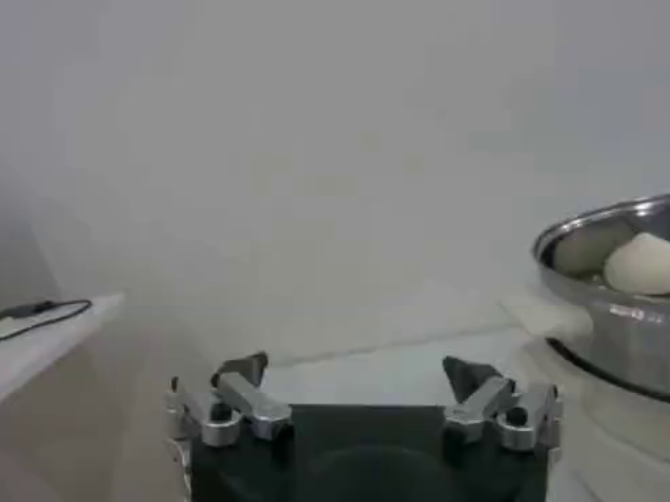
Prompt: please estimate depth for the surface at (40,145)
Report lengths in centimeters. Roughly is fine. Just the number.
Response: 74

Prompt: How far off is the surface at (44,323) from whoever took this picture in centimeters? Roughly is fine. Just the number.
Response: 61

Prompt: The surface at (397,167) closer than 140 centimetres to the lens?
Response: yep

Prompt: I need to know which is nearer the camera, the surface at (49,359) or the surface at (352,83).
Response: surface at (49,359)

